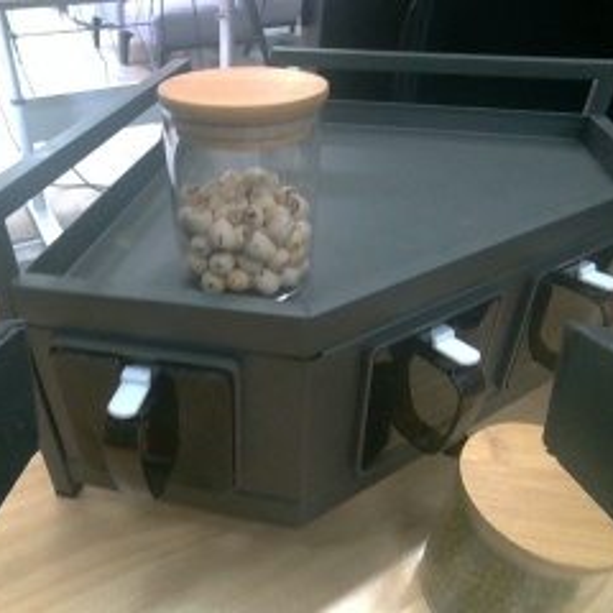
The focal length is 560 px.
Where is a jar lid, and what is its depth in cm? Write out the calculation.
Position in the image: (249, 105)
Endpoints: (167, 107), (317, 107)
Size in pixels = 317 - 167 = 150 px
Real size ≈ 5.5 cm
Depth = focal length · real size / size in pixels = 560 · 5.5 / 150 = 20.5 cm
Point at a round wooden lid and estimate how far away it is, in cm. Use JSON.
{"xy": [542, 522], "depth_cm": 20.6}
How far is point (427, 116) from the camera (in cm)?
43.4
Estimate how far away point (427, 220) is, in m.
0.310
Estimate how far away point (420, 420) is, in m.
0.266
